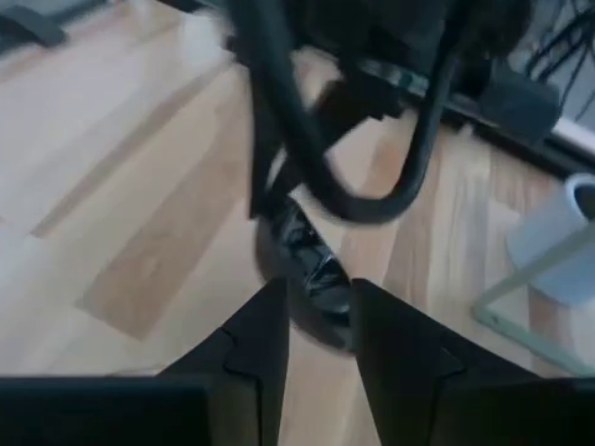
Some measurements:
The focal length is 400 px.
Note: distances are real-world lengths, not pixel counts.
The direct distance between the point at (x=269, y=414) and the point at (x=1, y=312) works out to 21.8 cm.
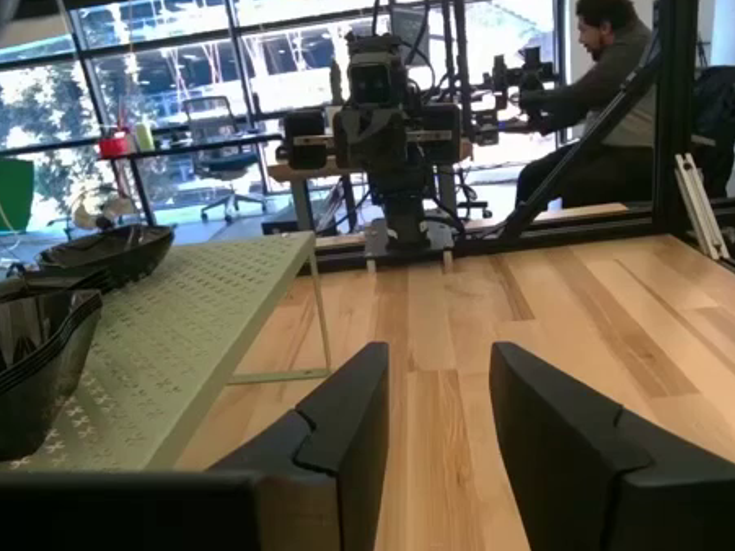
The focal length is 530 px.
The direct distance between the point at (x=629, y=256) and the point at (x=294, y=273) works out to 47.4 cm.
